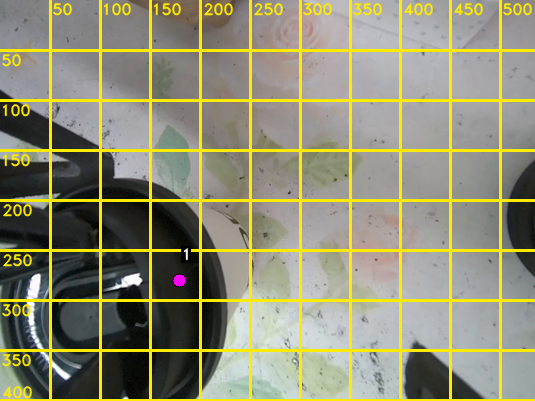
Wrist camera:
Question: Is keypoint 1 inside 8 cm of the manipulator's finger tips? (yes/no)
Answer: Yes

